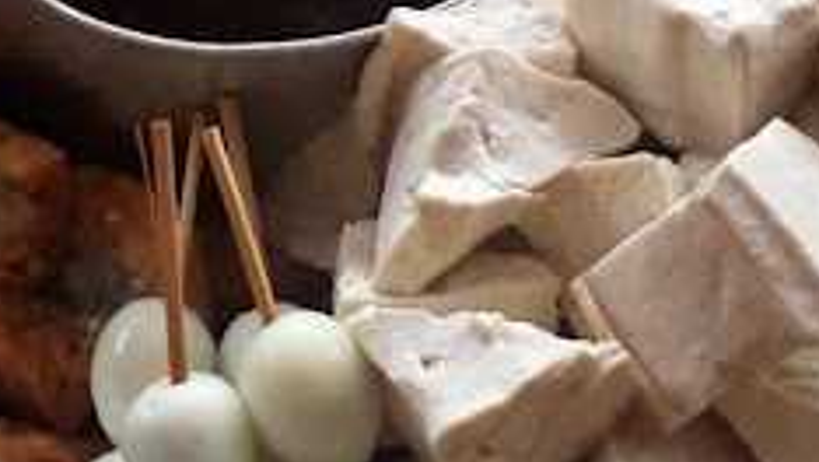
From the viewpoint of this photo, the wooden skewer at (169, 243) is 79.7 centimetres away.
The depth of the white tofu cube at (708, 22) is 79.2 centimetres.
